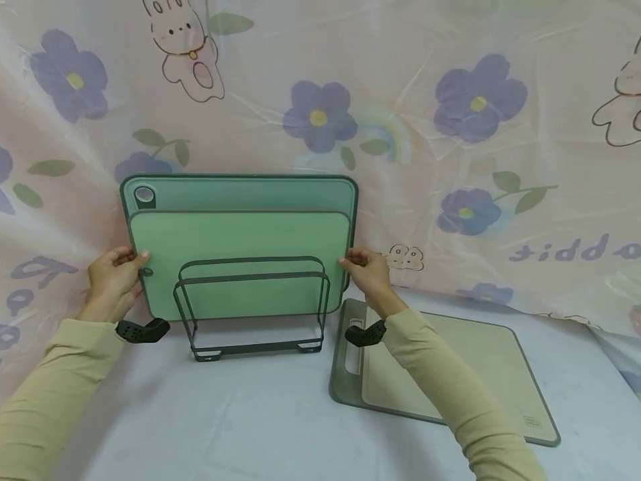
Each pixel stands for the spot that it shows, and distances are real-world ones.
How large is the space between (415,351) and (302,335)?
10.48 inches

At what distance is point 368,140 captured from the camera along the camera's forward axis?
49.6cm

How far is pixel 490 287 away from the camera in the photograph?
665 mm

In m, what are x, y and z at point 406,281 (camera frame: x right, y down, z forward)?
(0.204, 0.108, 0.742)

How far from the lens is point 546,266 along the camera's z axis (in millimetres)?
607

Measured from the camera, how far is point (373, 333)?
1.438 feet

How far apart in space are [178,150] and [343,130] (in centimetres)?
31.0

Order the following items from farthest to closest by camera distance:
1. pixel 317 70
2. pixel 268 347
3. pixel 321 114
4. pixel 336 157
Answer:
1. pixel 268 347
2. pixel 336 157
3. pixel 321 114
4. pixel 317 70

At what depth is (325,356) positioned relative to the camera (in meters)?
0.587

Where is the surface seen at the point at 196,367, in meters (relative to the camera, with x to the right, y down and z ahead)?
(-0.219, 0.250, 0.548)

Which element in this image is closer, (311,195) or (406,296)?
(311,195)

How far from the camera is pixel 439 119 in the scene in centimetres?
44.6

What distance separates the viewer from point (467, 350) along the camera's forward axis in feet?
1.995

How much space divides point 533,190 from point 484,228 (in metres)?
0.098

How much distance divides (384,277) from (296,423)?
0.942 ft

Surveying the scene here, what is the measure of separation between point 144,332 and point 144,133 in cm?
38.3

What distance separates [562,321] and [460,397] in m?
0.553

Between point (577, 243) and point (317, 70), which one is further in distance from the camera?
point (577, 243)

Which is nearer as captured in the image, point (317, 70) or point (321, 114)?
point (317, 70)

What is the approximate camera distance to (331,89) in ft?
1.472

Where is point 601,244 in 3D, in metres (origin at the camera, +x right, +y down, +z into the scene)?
(0.488, 0.008, 0.553)

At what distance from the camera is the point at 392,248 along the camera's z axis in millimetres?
646

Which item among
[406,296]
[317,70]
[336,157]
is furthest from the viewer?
[406,296]
